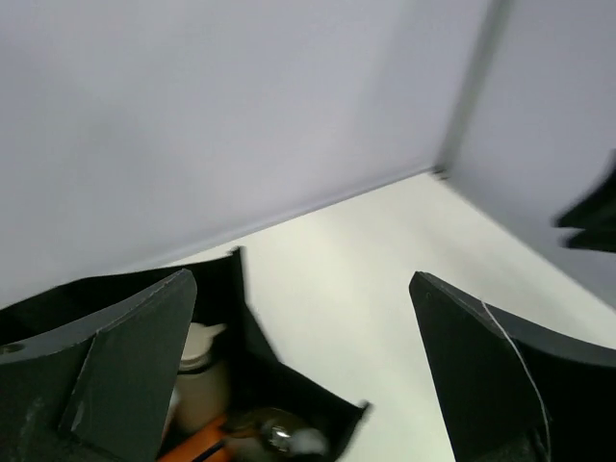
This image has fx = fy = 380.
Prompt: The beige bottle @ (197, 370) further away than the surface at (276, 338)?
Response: no

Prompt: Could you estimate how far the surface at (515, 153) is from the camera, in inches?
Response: Roughly 34.1 inches from the viewpoint.

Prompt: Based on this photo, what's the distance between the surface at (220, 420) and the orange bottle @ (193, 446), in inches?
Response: Around 1.6 inches.

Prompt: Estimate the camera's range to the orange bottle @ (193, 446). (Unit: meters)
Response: 0.449 meters or so.

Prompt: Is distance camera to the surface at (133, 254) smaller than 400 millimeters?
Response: no

